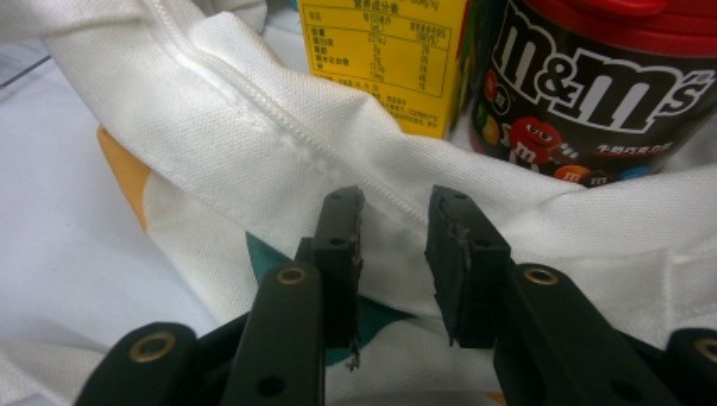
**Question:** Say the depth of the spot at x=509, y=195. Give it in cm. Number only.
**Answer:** 10.5

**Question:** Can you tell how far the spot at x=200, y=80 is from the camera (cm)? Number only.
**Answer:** 9.6

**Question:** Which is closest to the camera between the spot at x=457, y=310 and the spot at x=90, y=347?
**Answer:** spot at x=457, y=310

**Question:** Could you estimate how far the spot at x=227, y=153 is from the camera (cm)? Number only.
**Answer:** 9.5

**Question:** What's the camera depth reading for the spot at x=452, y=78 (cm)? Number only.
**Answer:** 10.4

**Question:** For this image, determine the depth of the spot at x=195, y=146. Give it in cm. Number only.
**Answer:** 9.5

